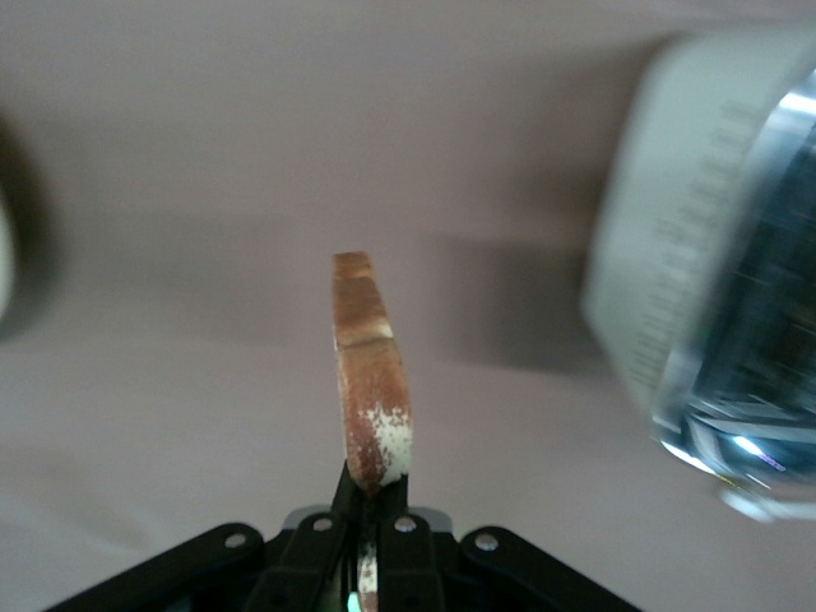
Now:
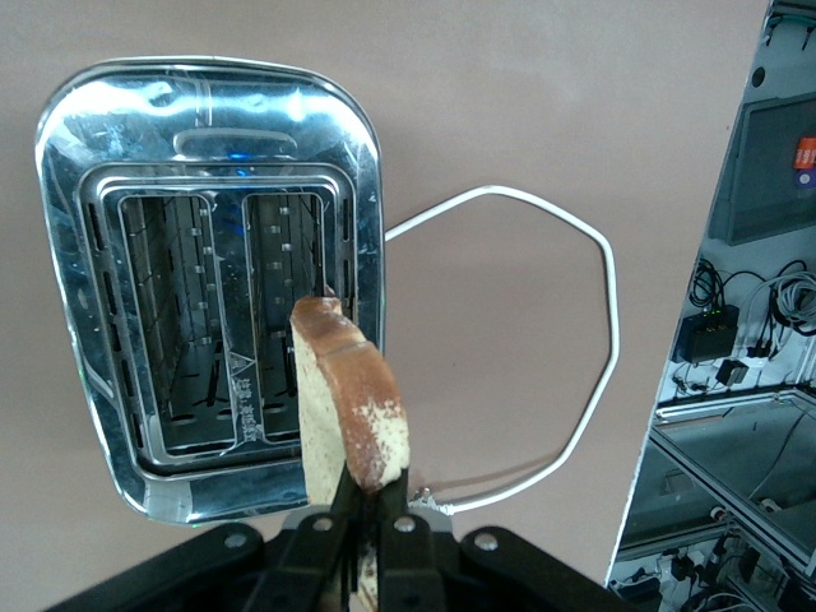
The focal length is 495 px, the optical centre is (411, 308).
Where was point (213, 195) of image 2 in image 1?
out of view
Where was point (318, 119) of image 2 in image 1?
out of view
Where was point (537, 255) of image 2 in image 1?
out of view
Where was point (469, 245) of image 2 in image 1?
out of view
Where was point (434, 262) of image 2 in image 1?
out of view
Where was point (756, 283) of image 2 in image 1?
out of view
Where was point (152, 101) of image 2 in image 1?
out of view
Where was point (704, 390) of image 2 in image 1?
out of view
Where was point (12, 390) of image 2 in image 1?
[455, 303]
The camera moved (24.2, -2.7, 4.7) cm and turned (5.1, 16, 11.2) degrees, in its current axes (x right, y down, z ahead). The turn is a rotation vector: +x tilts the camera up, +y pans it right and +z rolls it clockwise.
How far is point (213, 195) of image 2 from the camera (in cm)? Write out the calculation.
In image 1: out of view, so can't triangulate
Depth by eye ≈ 22.3 cm
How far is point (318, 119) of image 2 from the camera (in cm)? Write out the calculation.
In image 1: out of view, so can't triangulate
Depth by eye ≈ 22.4 cm
